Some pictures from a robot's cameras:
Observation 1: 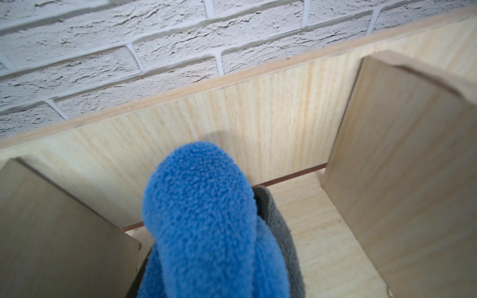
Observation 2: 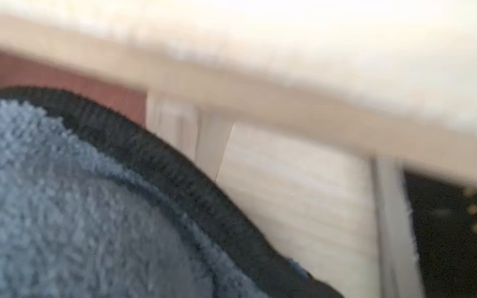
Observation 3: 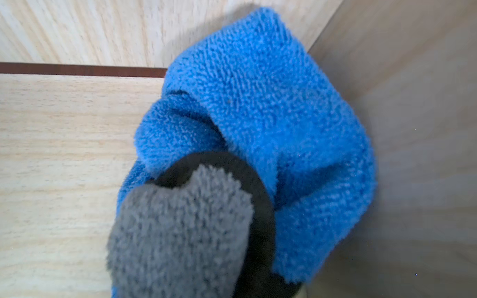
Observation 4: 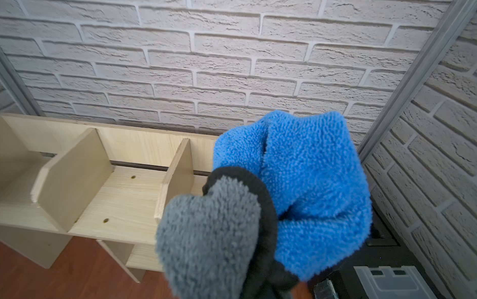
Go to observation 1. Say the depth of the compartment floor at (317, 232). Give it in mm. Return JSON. {"estimate_mm": 133}
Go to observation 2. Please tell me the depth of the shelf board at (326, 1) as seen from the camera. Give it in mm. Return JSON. {"estimate_mm": 73}
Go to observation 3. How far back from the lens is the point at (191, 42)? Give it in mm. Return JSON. {"estimate_mm": 96}
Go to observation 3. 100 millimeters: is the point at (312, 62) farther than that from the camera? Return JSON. {"estimate": false}
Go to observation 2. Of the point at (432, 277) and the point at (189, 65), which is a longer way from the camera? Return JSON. {"estimate": "point at (432, 277)"}
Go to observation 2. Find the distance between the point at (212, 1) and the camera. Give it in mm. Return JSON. {"estimate_mm": 69}
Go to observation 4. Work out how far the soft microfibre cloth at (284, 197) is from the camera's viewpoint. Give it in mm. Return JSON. {"estimate_mm": 76}
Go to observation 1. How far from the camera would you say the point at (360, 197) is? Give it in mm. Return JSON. {"estimate_mm": 112}
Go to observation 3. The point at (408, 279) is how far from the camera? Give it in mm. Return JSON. {"estimate_mm": 75}
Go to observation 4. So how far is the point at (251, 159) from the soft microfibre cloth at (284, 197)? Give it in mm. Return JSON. {"estimate_mm": 22}
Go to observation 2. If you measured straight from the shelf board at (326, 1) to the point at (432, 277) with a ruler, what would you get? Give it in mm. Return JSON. {"estimate_mm": 127}
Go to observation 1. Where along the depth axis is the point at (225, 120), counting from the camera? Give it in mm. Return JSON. {"estimate_mm": 92}
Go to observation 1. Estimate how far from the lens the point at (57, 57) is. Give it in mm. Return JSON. {"estimate_mm": 258}
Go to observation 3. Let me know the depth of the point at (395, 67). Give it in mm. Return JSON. {"estimate_mm": 70}
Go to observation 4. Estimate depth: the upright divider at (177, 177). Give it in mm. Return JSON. {"estimate_mm": 289}
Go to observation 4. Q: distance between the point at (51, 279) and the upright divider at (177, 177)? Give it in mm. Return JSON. {"estimate_mm": 498}
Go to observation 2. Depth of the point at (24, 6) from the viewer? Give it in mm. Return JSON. {"estimate_mm": 62}
